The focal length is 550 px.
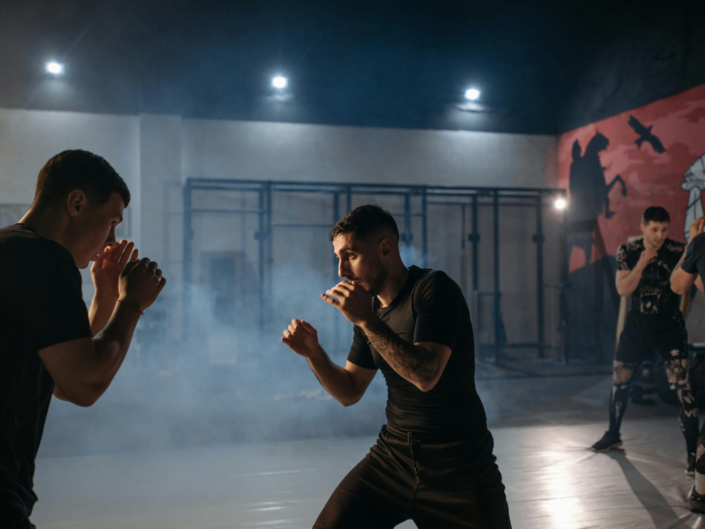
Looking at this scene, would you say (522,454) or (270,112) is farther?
(270,112)

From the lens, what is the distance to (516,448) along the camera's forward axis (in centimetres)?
383

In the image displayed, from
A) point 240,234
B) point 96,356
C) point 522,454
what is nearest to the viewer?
point 96,356

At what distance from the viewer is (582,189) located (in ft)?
27.2

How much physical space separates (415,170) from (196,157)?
3.26 metres

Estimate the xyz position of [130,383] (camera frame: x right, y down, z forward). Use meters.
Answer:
(-2.52, 1.35, 6.28)

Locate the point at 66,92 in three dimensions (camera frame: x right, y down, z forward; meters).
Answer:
(-3.74, -2.25, 7.25)

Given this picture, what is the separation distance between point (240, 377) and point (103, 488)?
143 inches

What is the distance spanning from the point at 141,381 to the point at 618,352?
512cm

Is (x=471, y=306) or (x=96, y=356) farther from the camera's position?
(x=471, y=306)

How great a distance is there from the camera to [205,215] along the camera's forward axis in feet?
25.2

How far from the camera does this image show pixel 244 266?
774cm

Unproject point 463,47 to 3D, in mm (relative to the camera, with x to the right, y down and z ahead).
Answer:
(1424, -2765, 6936)

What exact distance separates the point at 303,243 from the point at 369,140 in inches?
74.1

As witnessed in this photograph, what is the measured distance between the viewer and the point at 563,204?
27.5 feet

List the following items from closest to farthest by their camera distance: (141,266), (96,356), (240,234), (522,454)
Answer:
(96,356) → (141,266) → (522,454) → (240,234)

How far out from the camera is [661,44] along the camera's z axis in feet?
21.4

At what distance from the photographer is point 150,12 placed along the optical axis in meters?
6.10

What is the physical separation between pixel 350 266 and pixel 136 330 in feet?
18.1

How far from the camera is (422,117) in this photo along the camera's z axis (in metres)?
8.31

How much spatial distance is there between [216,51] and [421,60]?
104 inches

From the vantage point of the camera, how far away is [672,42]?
20.8 feet
